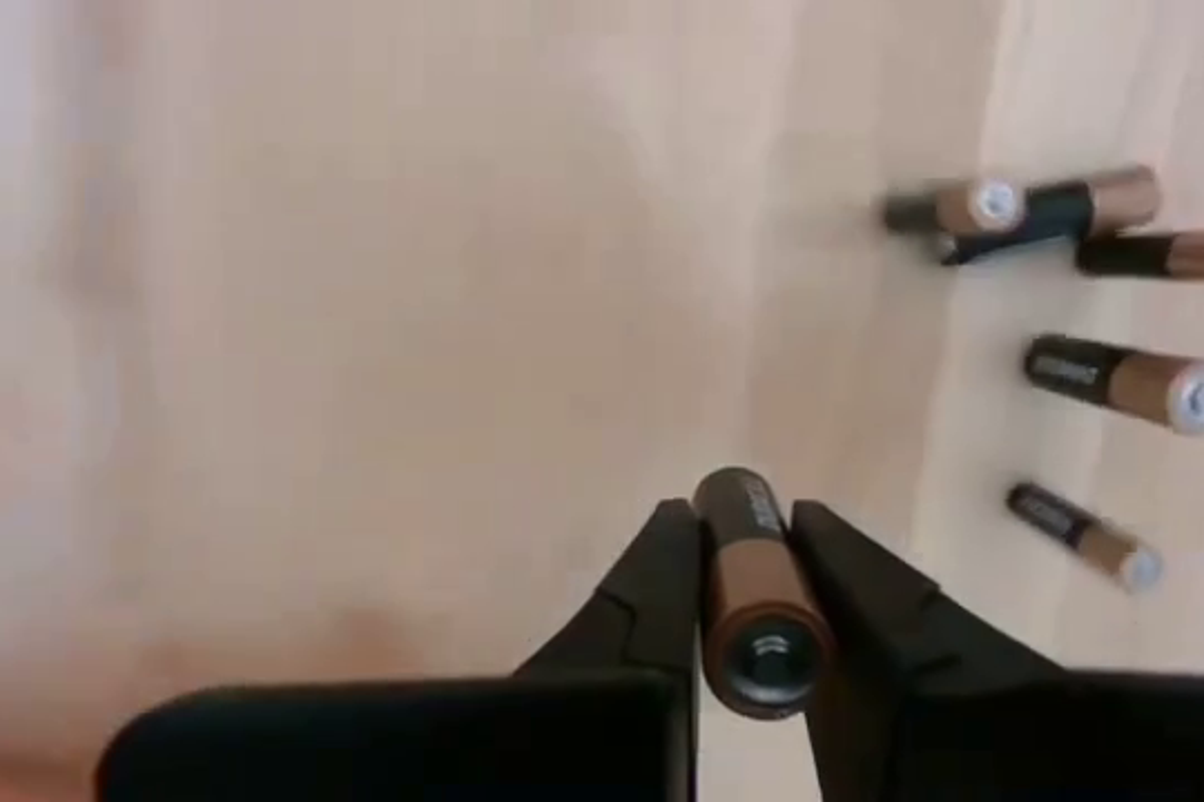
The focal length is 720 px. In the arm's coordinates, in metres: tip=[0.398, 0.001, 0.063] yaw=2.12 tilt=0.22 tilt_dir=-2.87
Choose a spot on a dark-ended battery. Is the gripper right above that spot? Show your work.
Dark-ended battery: at (765, 624)
Spot straight below the gripper: (708, 448)
Gap right in the picture ≈ -0.004 m
Gap up in the picture ≈ 0.001 m
Picture right, in the arm's axes = (cos(yaw), sin(yaw)) = (cos(2.12), sin(2.12)) = (-0.522, 0.853)
Picture up, in the arm's axes = (-sin(yaw), cos(yaw)) = (-0.853, -0.522)
Move = gap right × picture right + gap up × picture up = -0.004 × (-0.522, 0.853) + 0.001 × (-0.853, -0.522) = (0.001, -0.004) m
Target = tip + move = (0.398, 0.001) + (0.001, -0.004) = (0.399, -0.003) m
Length of the move = √(0.001² + (-0.004)²) = 0.004 m
Lined up (within 0.02 m)? 0.004 < 0.02, so yes
